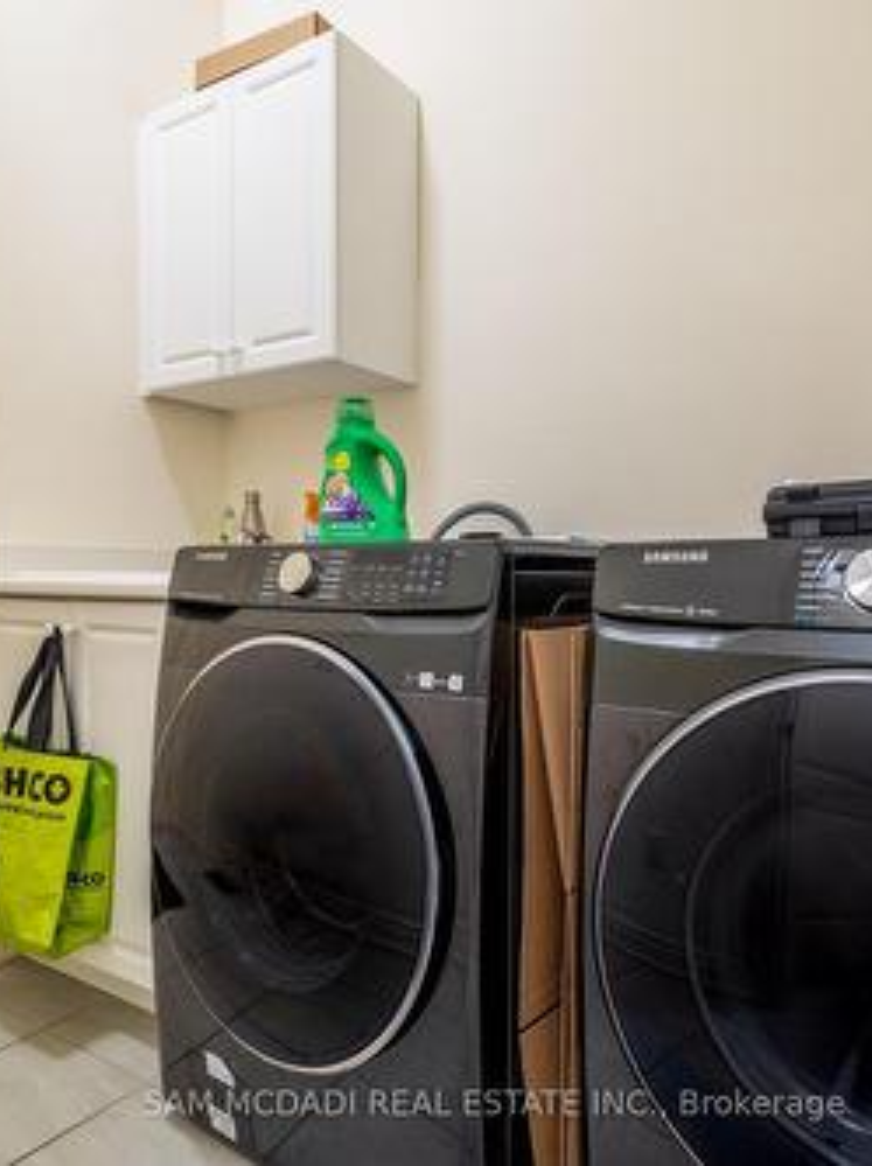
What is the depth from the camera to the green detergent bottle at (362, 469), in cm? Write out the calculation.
Edges: (362, 397), (362, 542)
Real size parallel to the image plane: about 29.2 cm
Size in pixels = 542 - 397 = 145 px
Focal length: about 810 px
Depth = focal length * real size / size in pixels = 810 * 29.2 / 145 = 163.1 cm
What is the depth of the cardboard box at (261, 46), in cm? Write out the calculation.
Edges: (194, 77), (327, 20)
Real size parallel to the image plane: about 33.4 cm
Size in pixels = sqrt((327 - 194)^2 + (77 - 20)^2) = 145 px
Depth = focal length * real size / size in pixels = 810 * 33.4 / 145 = 186.6 cm
